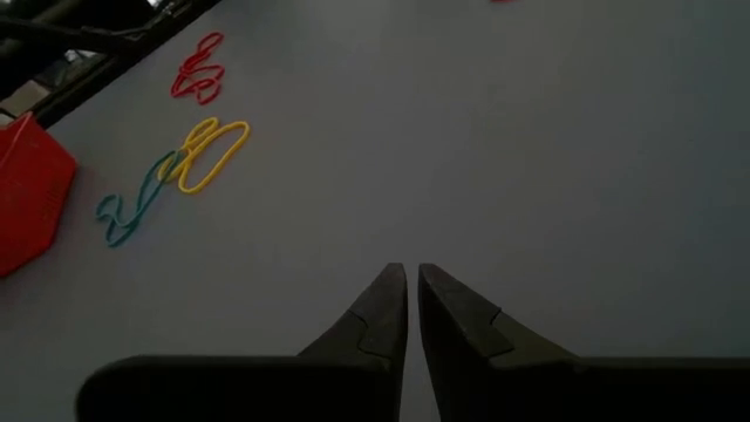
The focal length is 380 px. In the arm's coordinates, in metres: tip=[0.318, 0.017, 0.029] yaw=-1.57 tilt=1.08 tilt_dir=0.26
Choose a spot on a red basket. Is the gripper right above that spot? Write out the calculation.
Red basket: at (38, 164)
Going straight down, the gripper lands at: (456, 328)
Error right in the image ≈ -0.345 m
Error up in the image ≈ 0.187 m
Image right, in the arm's axes = (cos(yaw), sin(yaw)) = (cos(-1.57), sin(-1.57)) = (0.001, -1.000)
Image up, in the arm's axes = (-sin(yaw), cos(yaw)) = (1.000, 0.001)
Move = error right × image right + error up × image up = -0.345 × (0.001, -1.000) + 0.187 × (1.000, 0.001) = (0.187, 0.345) m
New position = tip + move = (0.318, 0.017) + (0.187, 0.345) = (0.505, 0.362) m
Distance to move = √(0.187² + 0.345²) = 0.392 m
Lined up (within 0.02 m)? 0.392 ≥ 0.02, so no
